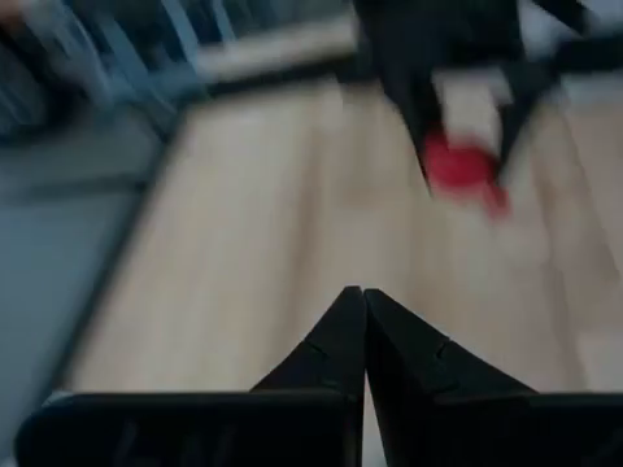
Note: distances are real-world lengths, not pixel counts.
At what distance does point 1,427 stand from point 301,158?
1625mm

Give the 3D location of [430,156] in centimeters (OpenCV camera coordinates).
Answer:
(9.3, -6.1, 32.7)

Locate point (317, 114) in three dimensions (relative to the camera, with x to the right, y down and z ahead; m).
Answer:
(0.010, -0.185, 0.656)

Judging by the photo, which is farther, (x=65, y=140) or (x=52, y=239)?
(x=65, y=140)

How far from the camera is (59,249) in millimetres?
2063

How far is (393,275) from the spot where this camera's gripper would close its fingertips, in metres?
0.339

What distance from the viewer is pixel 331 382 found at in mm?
60

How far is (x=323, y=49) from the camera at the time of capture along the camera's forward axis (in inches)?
29.57

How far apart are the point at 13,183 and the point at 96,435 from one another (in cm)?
315.5

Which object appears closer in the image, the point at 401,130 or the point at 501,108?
the point at 501,108

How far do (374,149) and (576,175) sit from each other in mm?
242

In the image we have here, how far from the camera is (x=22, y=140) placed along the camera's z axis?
9.667ft

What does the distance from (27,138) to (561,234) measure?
3.392m

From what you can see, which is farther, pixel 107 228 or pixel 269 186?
pixel 107 228

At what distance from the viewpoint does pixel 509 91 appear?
0.270 meters

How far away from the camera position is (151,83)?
170.1 centimetres

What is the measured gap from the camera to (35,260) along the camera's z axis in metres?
2.066

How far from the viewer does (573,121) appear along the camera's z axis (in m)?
0.495

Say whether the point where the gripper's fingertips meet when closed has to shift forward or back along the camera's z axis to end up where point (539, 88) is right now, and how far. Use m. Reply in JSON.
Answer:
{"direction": "forward", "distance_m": 0.146}

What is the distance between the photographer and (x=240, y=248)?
52.9 centimetres

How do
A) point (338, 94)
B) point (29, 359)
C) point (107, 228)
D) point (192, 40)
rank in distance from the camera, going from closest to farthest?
point (338, 94) < point (192, 40) < point (29, 359) < point (107, 228)

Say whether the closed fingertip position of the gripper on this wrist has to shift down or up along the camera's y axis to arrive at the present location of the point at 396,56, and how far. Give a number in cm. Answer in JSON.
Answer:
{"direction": "up", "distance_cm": 13.0}

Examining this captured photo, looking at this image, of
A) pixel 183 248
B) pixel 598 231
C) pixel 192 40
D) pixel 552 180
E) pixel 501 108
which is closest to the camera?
pixel 501 108

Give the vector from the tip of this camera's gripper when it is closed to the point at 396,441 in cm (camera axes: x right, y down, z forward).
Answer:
(0.2, 1.8, -3.3)

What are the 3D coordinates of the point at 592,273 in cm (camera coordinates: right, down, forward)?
(26.0, 3.7, 37.7)

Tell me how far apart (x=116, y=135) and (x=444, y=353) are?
9.483 ft

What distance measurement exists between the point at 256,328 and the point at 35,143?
10.130 ft
